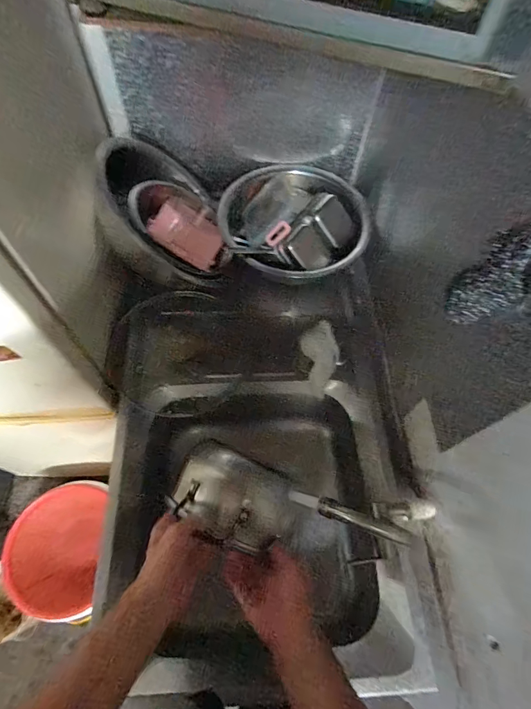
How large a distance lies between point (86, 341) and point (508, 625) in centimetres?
78.6

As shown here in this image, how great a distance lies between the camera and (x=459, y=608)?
0.53 meters

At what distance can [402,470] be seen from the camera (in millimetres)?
685

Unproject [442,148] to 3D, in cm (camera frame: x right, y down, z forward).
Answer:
(26.8, -31.1, 57.0)

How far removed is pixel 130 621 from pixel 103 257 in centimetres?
59.5

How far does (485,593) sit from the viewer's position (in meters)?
0.48

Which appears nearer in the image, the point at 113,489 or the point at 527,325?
the point at 527,325

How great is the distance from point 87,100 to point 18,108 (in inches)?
8.69

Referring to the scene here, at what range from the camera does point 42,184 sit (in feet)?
1.94

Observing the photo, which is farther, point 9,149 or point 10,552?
point 10,552

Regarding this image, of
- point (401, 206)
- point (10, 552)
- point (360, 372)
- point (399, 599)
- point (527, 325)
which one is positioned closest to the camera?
point (527, 325)

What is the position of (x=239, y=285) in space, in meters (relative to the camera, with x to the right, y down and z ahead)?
(-0.058, -0.154, 0.844)

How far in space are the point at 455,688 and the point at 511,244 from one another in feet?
2.00

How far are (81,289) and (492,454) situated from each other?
72.2 centimetres

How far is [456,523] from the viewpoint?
53.9cm

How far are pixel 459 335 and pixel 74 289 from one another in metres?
0.66

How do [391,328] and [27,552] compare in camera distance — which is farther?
[27,552]

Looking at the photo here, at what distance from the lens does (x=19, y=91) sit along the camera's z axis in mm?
540

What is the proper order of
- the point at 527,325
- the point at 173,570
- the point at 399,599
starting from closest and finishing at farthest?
the point at 527,325 → the point at 173,570 → the point at 399,599

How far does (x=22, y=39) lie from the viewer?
53.5cm

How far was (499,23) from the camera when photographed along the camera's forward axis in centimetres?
28.3

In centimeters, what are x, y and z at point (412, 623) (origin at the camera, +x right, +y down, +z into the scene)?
(22.5, 41.0, 57.8)

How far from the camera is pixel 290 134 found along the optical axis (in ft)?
2.90
